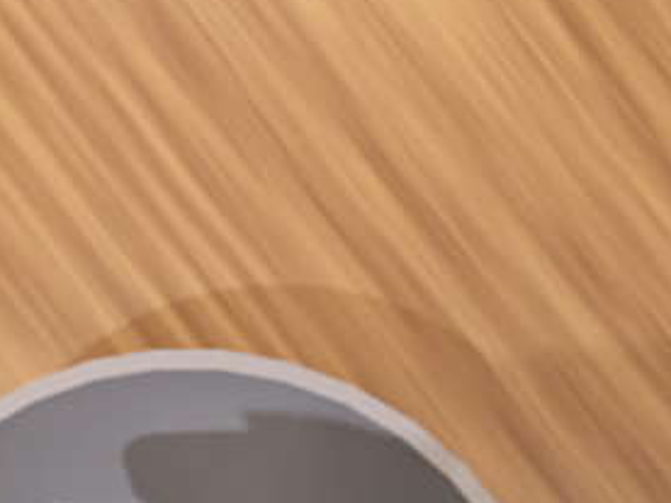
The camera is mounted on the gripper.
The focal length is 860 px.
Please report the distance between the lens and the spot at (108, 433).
145 mm
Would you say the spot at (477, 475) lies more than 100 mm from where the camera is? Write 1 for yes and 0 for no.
1
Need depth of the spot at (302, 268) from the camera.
163 mm
